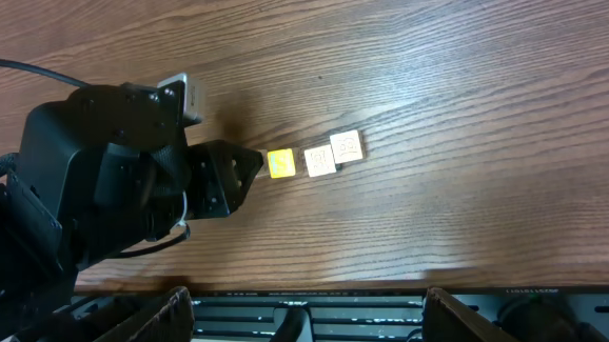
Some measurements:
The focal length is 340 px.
To line up with the yellow block at pixel (279,157), the gripper must shift left.
Along the tool axis, the yellow block at pixel (279,157) sits beyond the tool tip by 286 mm.
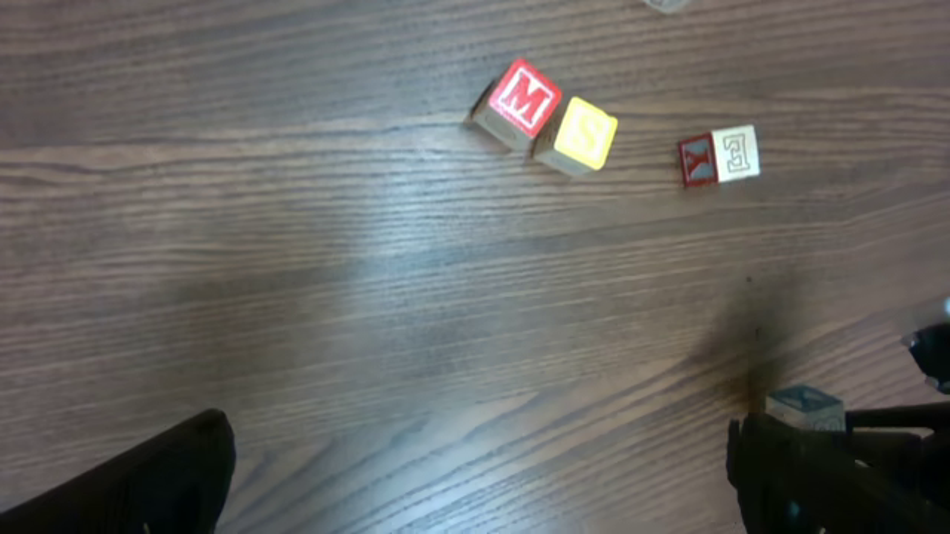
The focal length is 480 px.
To line up with the yellow cube at pixel (572,149), the gripper must shift right.
Along the tool axis, the yellow cube at pixel (572,149) sits beyond the tool tip by 181 mm.
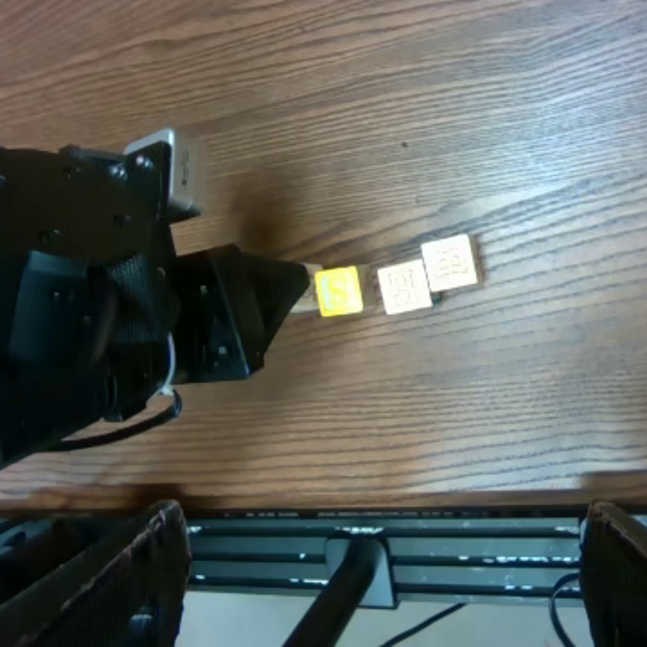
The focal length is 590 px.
To line up with the yellow block at pixel (336,281), the gripper must shift left.
Along the tool axis, the yellow block at pixel (336,281) sits beyond the tool tip by 285 mm.
